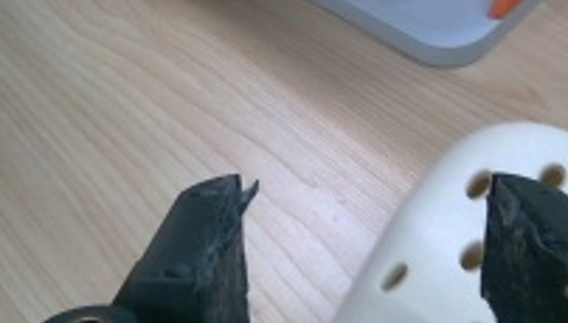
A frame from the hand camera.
The 3D distance between the spot at (372, 183) and the spot at (546, 77) comes to 92 millimetres.
The direct distance between the spot at (355, 181) and the spot at (563, 248) works out to 169 millimetres.
distance from the spot at (473, 186) to the spot at (97, 240) is roughly 157 millimetres
Comparing the spot at (97, 240) with the spot at (563, 248), the object at greater depth is the spot at (97, 240).
The distance from the camera to the spot at (355, 181) exceeds that to the spot at (473, 186) by 82 millimetres.
